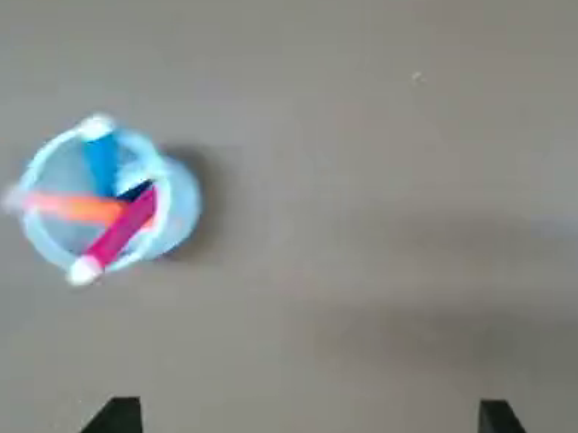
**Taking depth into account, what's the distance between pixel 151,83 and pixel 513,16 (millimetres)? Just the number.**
297

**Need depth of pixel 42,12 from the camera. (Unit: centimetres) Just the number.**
48

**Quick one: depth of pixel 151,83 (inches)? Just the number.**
19

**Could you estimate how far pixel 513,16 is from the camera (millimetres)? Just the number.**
452

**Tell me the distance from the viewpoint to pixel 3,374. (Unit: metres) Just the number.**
0.48

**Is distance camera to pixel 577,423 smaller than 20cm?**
no

